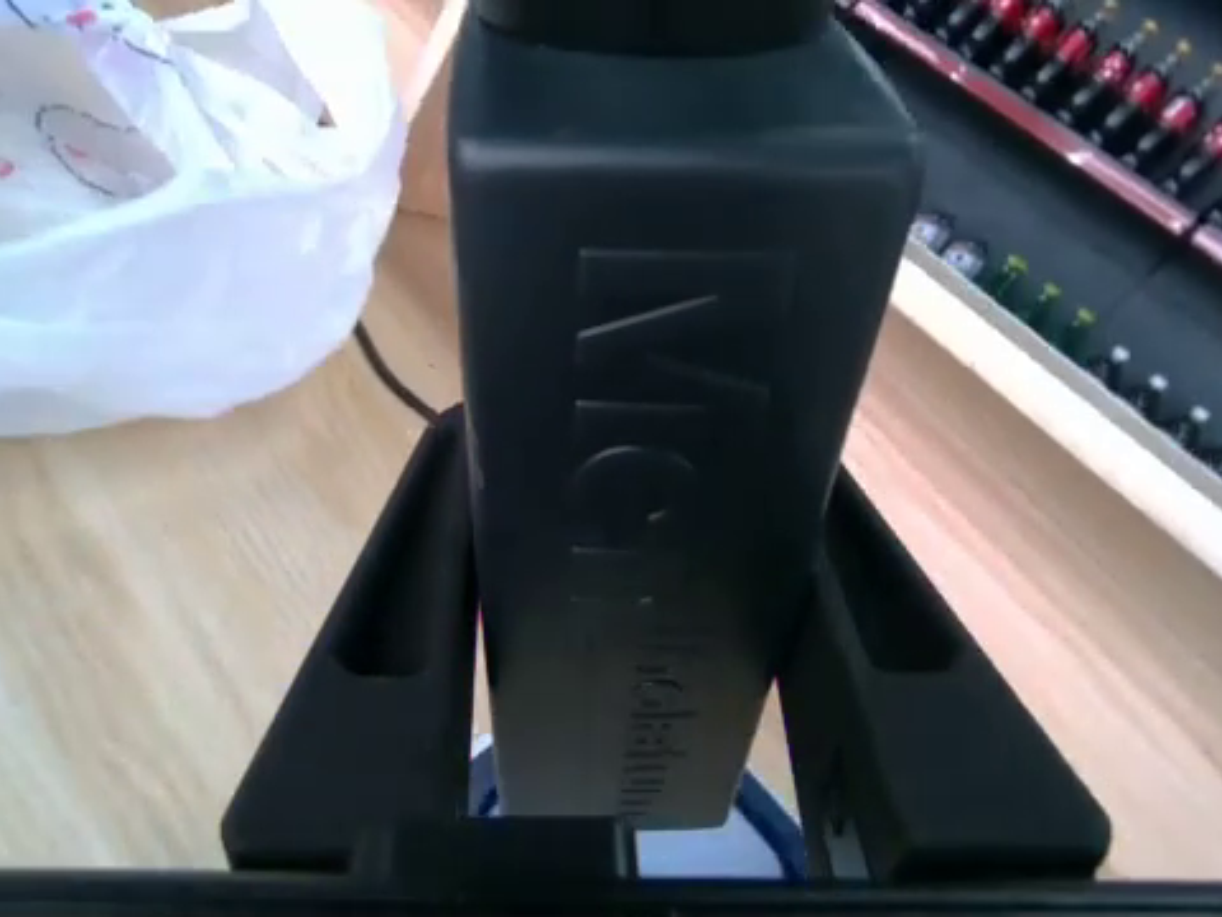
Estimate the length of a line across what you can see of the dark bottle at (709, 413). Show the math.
True size ≈ 3.3 cm
Edge pixels: (472, 413), (851, 413)
Size in the image = 851 - 472 = 379 px
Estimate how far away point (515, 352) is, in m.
0.067
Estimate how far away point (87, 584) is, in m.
0.232
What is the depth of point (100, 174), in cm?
39.6
